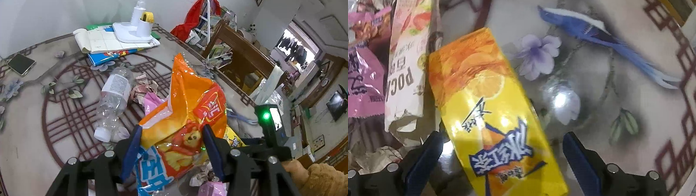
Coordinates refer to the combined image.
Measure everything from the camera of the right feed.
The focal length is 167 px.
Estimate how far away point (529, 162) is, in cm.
9.3
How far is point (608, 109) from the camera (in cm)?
12.8
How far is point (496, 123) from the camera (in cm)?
10.0
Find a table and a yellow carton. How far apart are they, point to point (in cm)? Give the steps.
Table: at (623, 96), depth ~ 12.9 cm
Yellow carton: at (492, 118), depth ~ 10.1 cm
Gap across the image ~ 12.4 cm
Depth gap = 12.9 - 10.1 = 2.8 cm
Total distance = sqrt(gap across the image**2 + depth gap**2) = sqrt(12.4**2 + 2.8**2) = 12.7 cm
